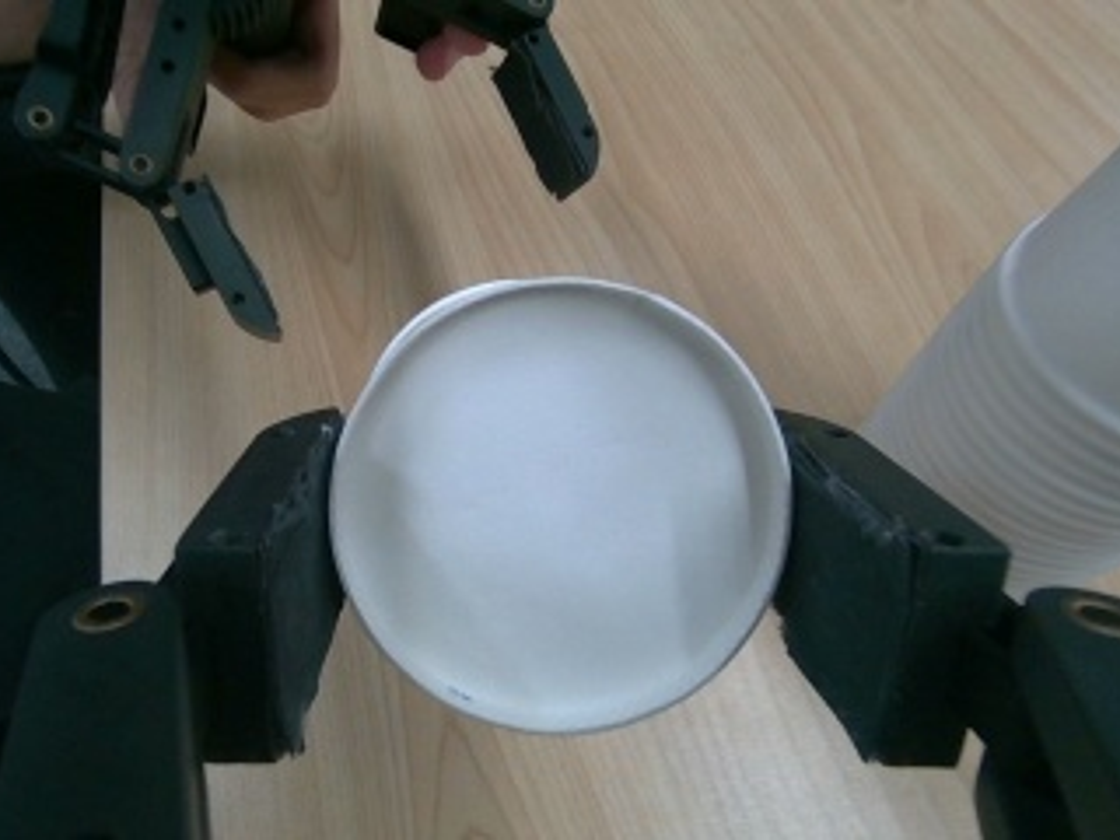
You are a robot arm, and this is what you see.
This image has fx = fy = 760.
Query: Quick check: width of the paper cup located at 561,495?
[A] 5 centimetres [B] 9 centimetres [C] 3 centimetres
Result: [A]
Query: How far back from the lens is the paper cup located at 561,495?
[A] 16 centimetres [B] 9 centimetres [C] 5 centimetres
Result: [B]
